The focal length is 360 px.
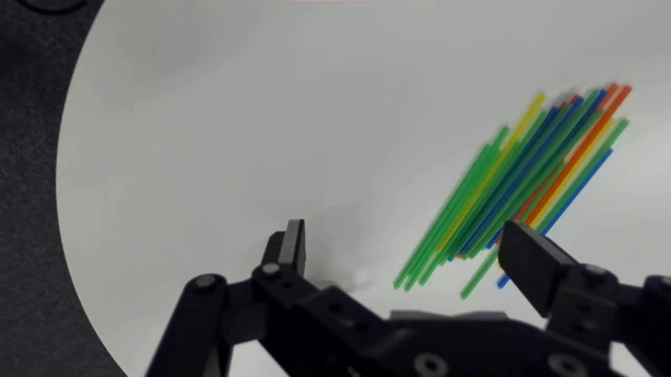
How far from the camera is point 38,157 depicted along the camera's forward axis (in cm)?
134.5

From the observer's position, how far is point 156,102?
1.386ft

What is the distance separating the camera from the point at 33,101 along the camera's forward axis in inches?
49.78

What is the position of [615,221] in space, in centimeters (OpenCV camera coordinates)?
(40.5, 4.8, 51.0)

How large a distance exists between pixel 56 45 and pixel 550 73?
1443 mm

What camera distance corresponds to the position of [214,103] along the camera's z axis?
425mm

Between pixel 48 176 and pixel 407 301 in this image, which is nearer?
pixel 407 301

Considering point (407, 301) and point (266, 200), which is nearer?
point (266, 200)

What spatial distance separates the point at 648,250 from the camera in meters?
0.53

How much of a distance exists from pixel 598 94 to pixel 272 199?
42.1 centimetres

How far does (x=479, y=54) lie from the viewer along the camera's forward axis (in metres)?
0.41

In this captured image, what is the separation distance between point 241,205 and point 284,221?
0.06 m

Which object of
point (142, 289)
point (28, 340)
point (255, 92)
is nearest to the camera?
point (255, 92)

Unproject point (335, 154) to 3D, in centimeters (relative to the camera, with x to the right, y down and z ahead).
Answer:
(0.7, -4.3, 45.6)

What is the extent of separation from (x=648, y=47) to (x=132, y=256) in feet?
2.30

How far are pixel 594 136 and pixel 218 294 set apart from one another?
515mm

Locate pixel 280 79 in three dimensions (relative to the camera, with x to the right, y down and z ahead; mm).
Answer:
(-57, -126, 416)

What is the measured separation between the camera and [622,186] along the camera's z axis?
48.6 cm

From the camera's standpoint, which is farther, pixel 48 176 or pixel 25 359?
pixel 25 359

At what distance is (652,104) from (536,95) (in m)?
0.15

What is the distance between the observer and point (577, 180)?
47.8 centimetres

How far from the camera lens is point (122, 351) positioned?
0.59m

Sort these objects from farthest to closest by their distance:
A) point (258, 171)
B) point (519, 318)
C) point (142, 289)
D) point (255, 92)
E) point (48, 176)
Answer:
1. point (48, 176)
2. point (519, 318)
3. point (142, 289)
4. point (258, 171)
5. point (255, 92)
